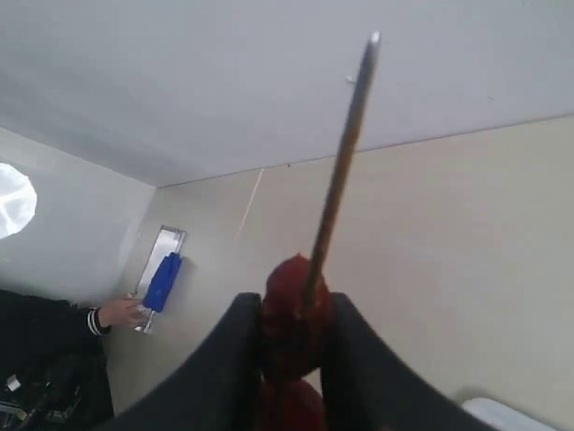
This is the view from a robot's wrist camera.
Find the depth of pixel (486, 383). 13 inches
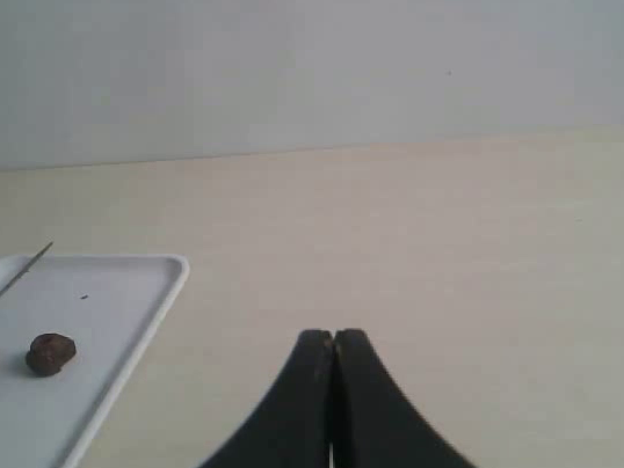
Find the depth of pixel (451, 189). 23 inches
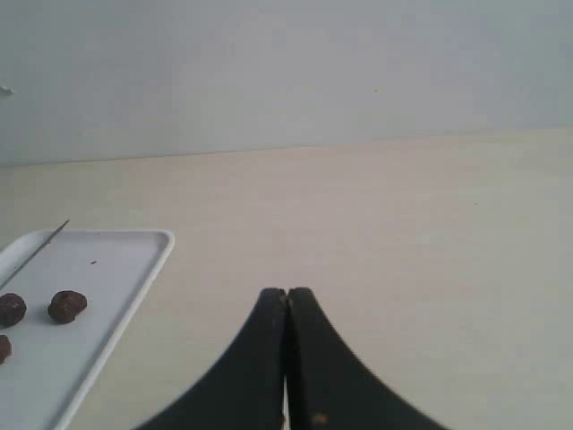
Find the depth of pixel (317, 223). 20 inches
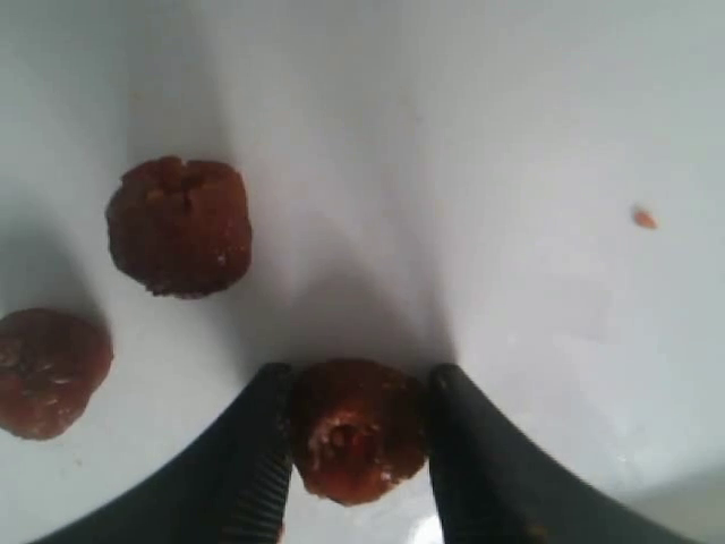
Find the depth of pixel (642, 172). 4 inches
